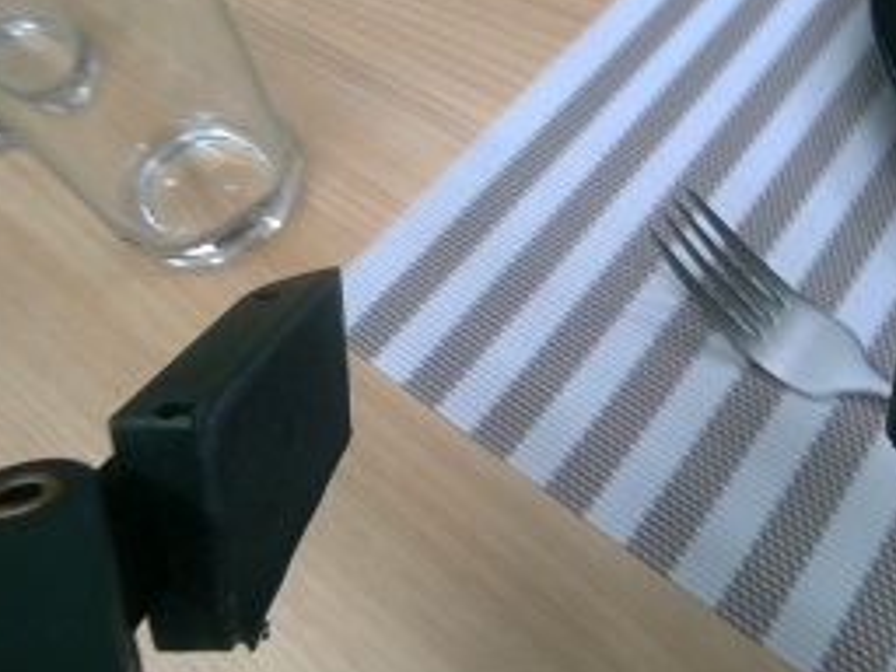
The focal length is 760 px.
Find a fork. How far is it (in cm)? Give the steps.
Location: (768, 316)
Edge pixels: (663, 224), (854, 393)
Size in the image = √((854 − 663)² + (393 − 224)²) = 255 px
Real size ≈ 6.7 cm
Distance = focal length × real size / size in the image = 760 × 6.7 / 255 = 20.0 cm
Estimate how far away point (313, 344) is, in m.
0.088
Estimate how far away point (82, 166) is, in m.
0.179
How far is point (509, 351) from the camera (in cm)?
19.8
